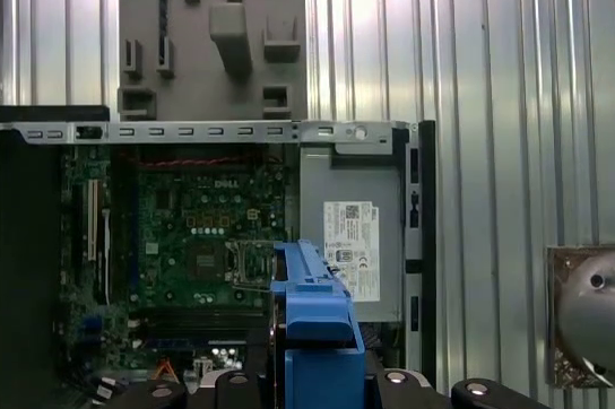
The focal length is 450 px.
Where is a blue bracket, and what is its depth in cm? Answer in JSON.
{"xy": [326, 351], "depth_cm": 12.1}
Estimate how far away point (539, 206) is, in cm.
51.4
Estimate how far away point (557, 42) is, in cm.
52.0
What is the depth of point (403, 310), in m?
0.34
